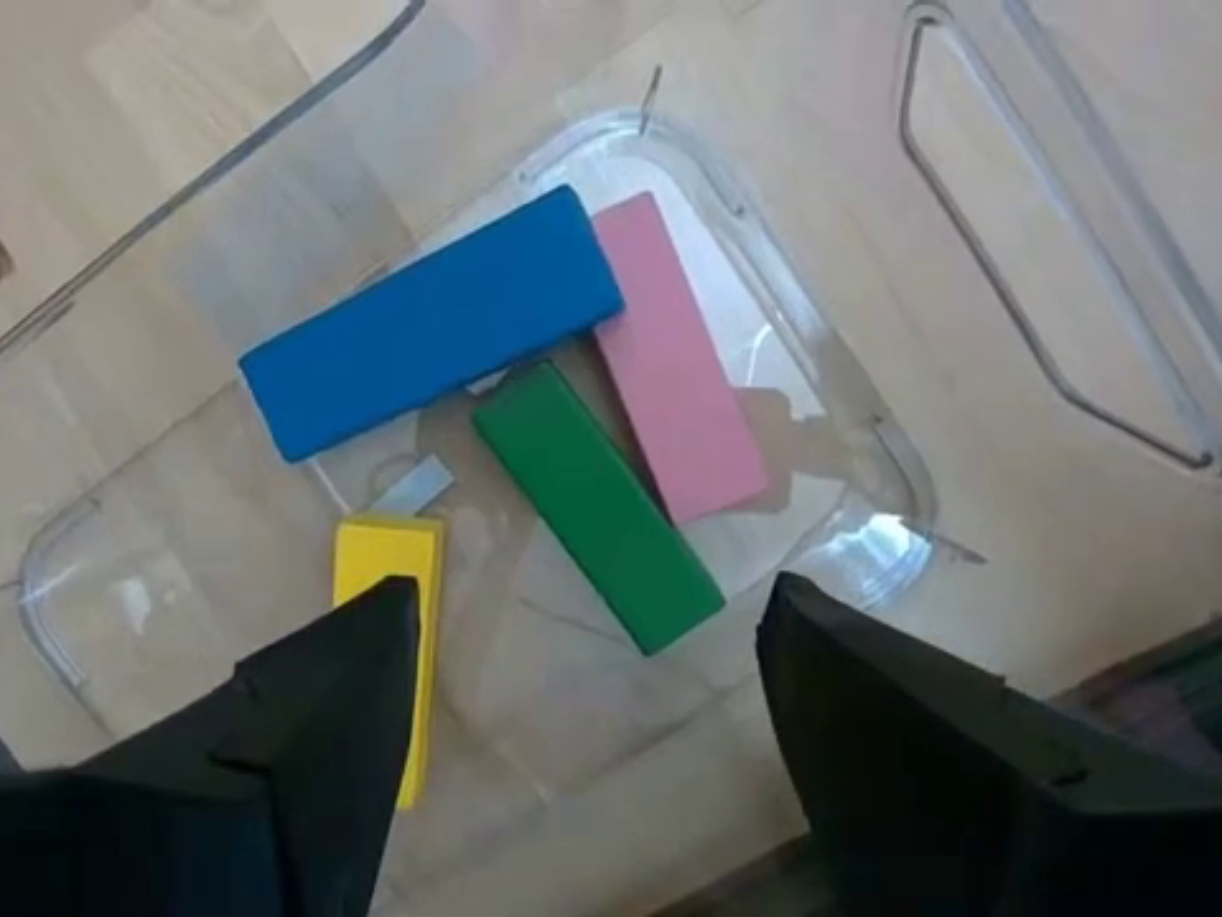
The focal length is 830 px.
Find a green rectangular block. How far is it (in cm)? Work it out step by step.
Location: (543, 431)
Opposite edges: (507, 385), (688, 628)
Apparent size = sqrt((688 - 507)**2 + (628 - 385)**2) = 303 px
Real size ~ 7.5 cm
Depth = focal length * real size / apparent size = 830 * 7.5 / 303 = 20.5 cm
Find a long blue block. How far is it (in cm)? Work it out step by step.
Location: (507, 291)
Opposite edges: (263, 413), (596, 247)
Apparent size = sqrt((596 - 263)**2 + (413 - 247)**2) = 372 px
Real size ~ 8.9 cm
Depth = focal length * real size / apparent size = 830 * 8.9 / 372 = 19.9 cm
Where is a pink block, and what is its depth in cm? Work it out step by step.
Location: (696, 436)
Opposite edges: (605, 211), (723, 507)
Apparent size = sqrt((723 - 605)**2 + (507 - 211)**2) = 319 px
Real size ~ 7.6 cm
Depth = focal length * real size / apparent size = 830 * 7.6 / 319 = 19.8 cm
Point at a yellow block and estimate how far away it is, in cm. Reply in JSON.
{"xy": [390, 546], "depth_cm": 20.4}
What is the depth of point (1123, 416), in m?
0.210
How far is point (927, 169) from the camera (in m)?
0.203
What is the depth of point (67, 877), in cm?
3.6
